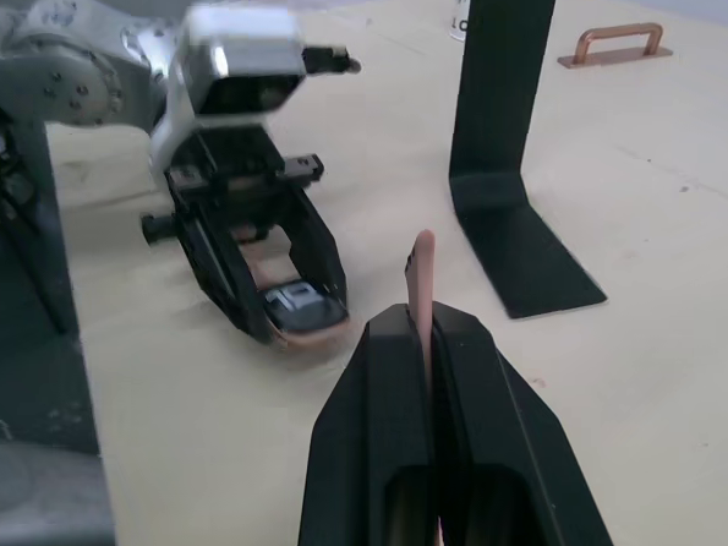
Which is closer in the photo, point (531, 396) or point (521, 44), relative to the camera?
point (531, 396)

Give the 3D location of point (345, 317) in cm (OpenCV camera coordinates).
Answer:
(-0.8, 2.0, 21.1)

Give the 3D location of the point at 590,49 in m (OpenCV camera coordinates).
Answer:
(0.257, -0.253, 0.537)

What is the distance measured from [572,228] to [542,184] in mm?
53

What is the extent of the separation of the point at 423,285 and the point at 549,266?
209 millimetres

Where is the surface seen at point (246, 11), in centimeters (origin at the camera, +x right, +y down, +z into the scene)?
(-4.4, -9.9, 18.0)

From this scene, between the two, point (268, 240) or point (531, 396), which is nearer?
point (531, 396)

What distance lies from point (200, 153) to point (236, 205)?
2.8cm

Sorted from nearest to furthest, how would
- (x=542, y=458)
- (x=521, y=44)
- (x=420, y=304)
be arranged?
1. (x=542, y=458)
2. (x=420, y=304)
3. (x=521, y=44)

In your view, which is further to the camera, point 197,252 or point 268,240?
point 268,240

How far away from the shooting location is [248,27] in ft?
0.59

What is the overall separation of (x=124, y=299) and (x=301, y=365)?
10.9cm

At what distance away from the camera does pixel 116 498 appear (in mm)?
179

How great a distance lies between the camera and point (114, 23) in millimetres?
256

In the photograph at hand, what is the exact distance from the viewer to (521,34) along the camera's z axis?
256 mm

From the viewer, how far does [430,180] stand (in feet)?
1.14

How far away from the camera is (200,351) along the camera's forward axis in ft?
0.76

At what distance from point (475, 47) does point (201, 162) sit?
6.20 inches

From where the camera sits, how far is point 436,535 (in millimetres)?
61

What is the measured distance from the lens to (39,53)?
0.779 ft

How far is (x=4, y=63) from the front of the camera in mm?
238

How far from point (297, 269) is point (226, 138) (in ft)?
0.23

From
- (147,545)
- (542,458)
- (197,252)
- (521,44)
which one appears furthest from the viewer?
(521,44)
